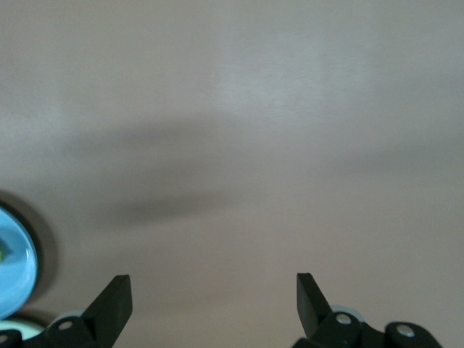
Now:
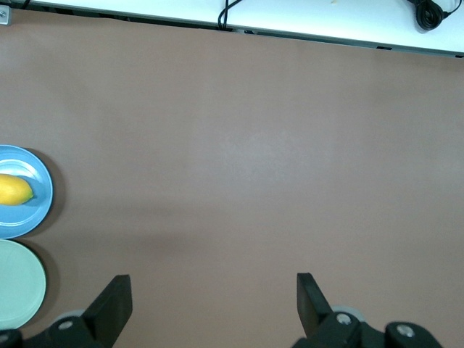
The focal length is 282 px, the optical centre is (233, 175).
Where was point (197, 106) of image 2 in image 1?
[215, 61]
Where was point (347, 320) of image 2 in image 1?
on the gripper
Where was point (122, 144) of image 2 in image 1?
[110, 152]
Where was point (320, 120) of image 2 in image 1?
[432, 38]
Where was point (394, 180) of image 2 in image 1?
out of view
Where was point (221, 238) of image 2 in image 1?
[291, 255]
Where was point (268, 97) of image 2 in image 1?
[336, 15]
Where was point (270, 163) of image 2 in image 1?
[351, 132]
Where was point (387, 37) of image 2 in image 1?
out of view
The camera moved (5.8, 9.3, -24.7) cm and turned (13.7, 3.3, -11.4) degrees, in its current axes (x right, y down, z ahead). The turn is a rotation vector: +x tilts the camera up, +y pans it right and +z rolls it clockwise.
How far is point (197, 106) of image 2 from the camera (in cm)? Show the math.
Same point in image 1: (215, 61)
Lens distortion: small
Without the rotation = (215, 61) rotated by (-13.7, -3.3, 11.4) degrees = (215, 130)
Shift in y = 130 − 106 = 24 px
Pixels from centre = 130 − 175 = -45 px
Depth = (focal length × move down − pixels from centre × move ahead) ÷ shift = (282 × 9.3 − (-45) × (-24.7)) ÷ 24 = (2622.6 − 1111.5) ÷ 24 = 1511.1 ÷ 24 = 63.0 cm
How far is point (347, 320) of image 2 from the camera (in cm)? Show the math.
Same point in image 1: it moves with the camera, so can't triangulate
Depth ≈ 10.2 cm
